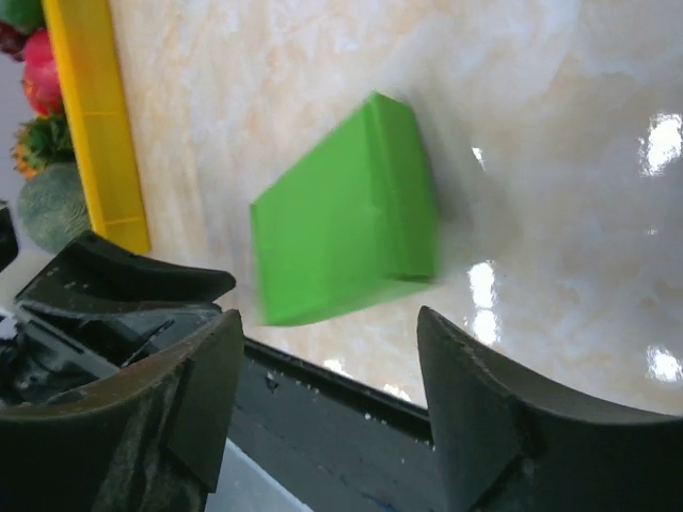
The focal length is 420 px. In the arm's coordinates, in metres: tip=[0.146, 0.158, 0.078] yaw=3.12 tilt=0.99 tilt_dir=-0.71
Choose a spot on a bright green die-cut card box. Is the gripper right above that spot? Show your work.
Bright green die-cut card box: pixel (345, 226)
Going straight down, the gripper lands at: (416, 285)
Error right in the picture ≈ -0.032 m
Error up in the picture ≈ 0.021 m
Picture right, in the arm's axes = (cos(yaw), sin(yaw)) = (cos(3.12), sin(3.12)) = (-1.000, 0.022)
Picture up, in the arm's axes = (-sin(yaw), cos(yaw)) = (-0.022, -1.000)
Move = error right × picture right + error up × picture up = -0.032 × (-1.000, 0.022) + 0.021 × (-0.022, -1.000) = (0.032, -0.022) m
Target = tip + move = (0.146, 0.158) + (0.032, -0.022) = (0.178, 0.136) m
Length of the move = √(0.032² + (-0.022)²) = 0.039 m
Lined up (within 0.02 m)? 0.039 ≥ 0.02, so no
